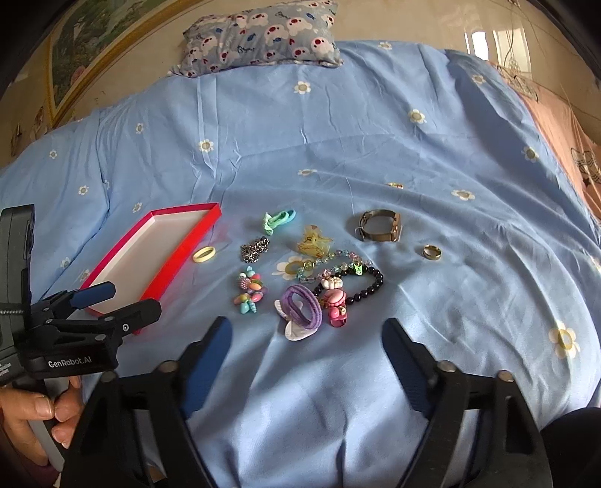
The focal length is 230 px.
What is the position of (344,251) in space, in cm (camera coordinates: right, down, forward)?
(4.7, -0.8, 27.3)

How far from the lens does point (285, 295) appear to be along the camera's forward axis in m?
0.212

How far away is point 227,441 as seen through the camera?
0.119 metres

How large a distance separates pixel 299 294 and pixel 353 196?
229 millimetres

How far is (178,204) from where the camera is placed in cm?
57.7

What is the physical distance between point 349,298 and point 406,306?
55mm

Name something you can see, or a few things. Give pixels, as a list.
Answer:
- purple hair tie (302, 309)
- metal watch band (379, 225)
- patterned pillow (262, 33)
- gold ring (432, 250)

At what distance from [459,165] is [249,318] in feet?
1.782

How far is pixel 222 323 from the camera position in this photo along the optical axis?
0.100 m

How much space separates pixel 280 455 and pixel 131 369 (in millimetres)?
179

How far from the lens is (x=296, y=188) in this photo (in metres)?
0.436

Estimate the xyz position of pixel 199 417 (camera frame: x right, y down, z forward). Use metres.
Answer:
(-0.082, 0.124, 0.136)

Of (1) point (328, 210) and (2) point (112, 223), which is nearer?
(1) point (328, 210)

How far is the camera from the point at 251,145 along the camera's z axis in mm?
576

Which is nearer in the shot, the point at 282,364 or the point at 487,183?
the point at 282,364

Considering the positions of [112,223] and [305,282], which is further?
[112,223]

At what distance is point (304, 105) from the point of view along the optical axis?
0.539 m

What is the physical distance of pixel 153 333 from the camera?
8.54 inches
